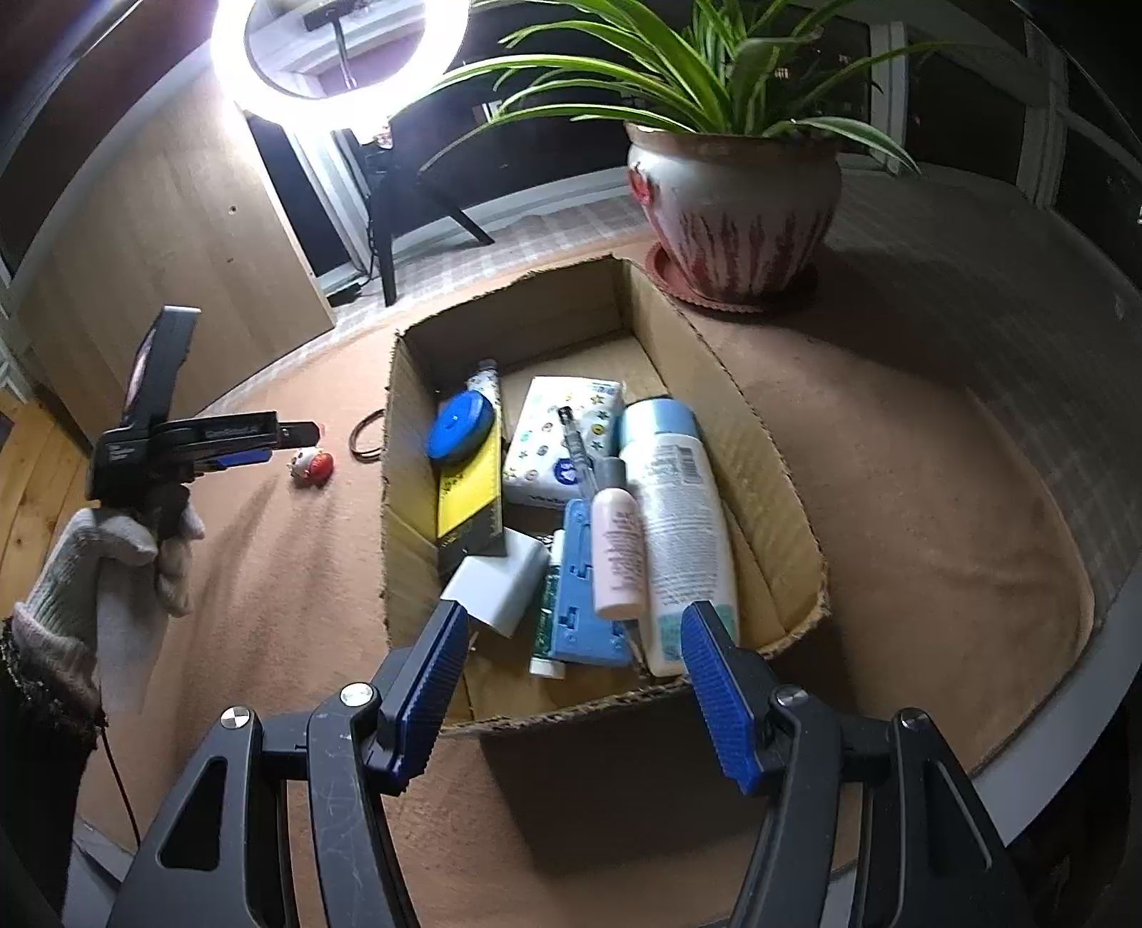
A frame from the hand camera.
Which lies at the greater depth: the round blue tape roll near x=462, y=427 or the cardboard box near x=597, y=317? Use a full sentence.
Of the round blue tape roll near x=462, y=427 and the cardboard box near x=597, y=317, the one with the larger depth is the cardboard box.
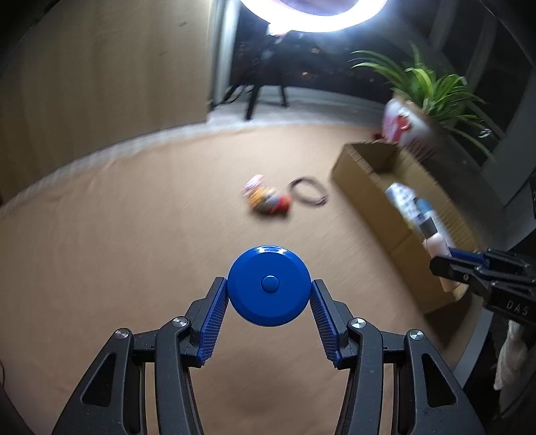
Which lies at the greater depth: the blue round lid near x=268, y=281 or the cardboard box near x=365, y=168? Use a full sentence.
Of the blue round lid near x=268, y=281 and the cardboard box near x=365, y=168, the one with the larger depth is the cardboard box.
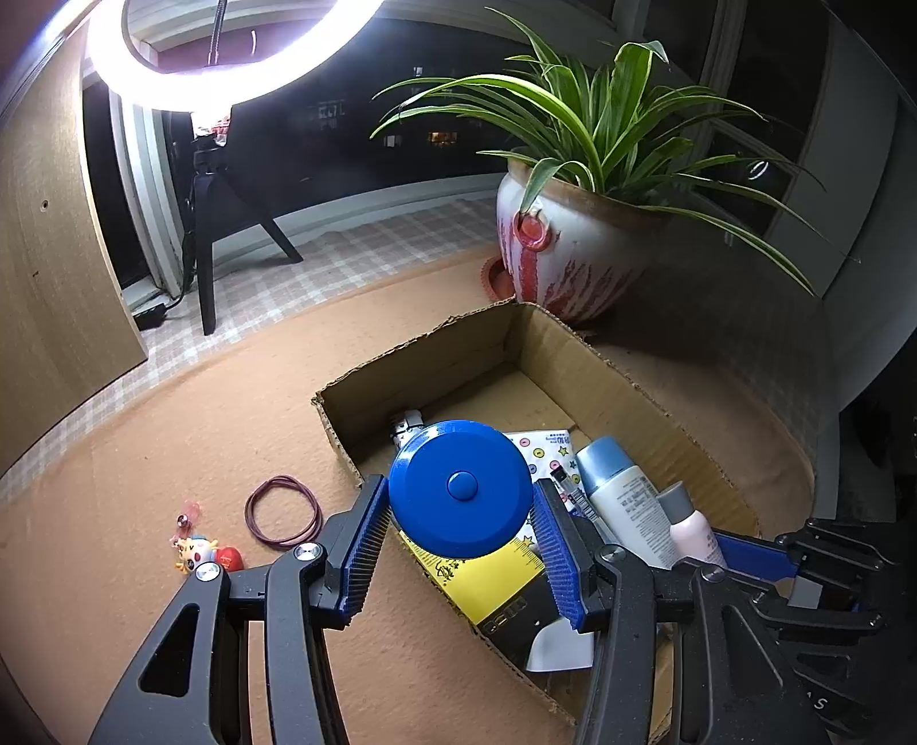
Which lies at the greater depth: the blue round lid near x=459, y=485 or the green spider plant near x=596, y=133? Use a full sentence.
Of the blue round lid near x=459, y=485 and the green spider plant near x=596, y=133, the one with the larger depth is the green spider plant.
